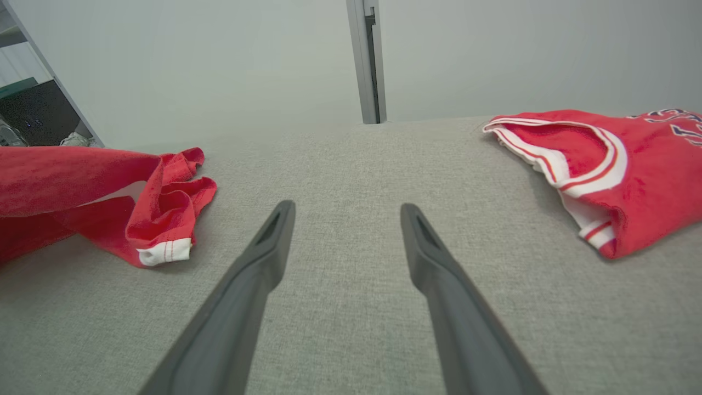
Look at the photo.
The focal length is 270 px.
Between point (378, 281) and the held garment near (164, 202), the object deeper in the scene is the held garment near (164, 202).
The z-distance from the camera to point (507, 100) is 60 cm.
Between point (549, 156) and point (508, 54), the greater distance from the camera belongs to point (508, 54).
The distance of the held garment near (164, 202) from point (378, 281) is about 22 cm.
From the lens, point (573, 324) is about 14 cm away.
